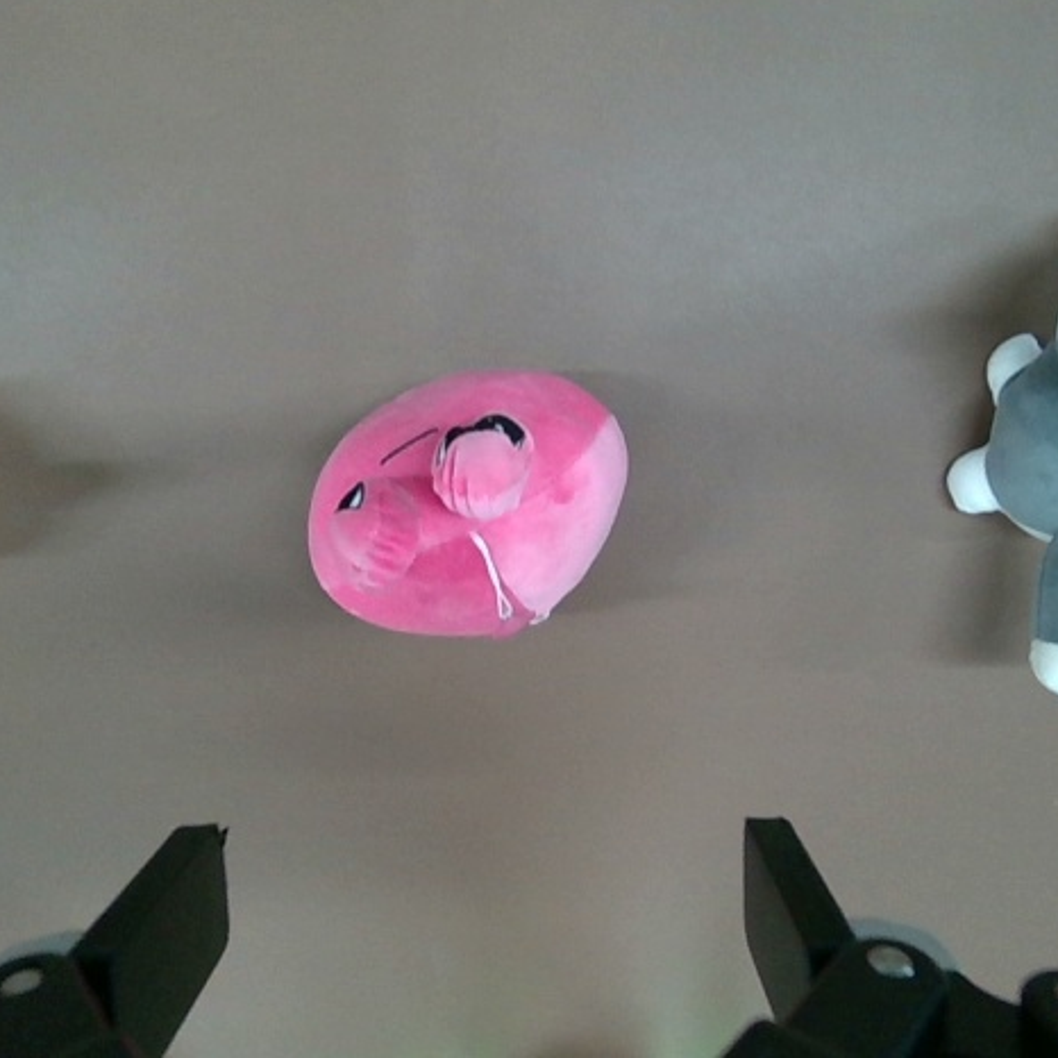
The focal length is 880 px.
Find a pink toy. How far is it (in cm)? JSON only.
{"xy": [468, 502], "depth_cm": 38.7}
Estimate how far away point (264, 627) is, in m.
0.609
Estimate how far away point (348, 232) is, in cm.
54.2
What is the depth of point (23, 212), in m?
0.553
